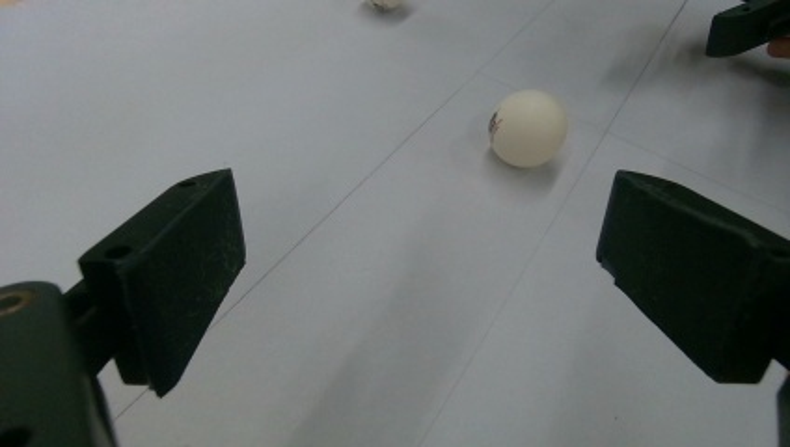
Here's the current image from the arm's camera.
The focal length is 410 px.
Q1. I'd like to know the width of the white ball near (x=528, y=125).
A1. 3.9 centimetres

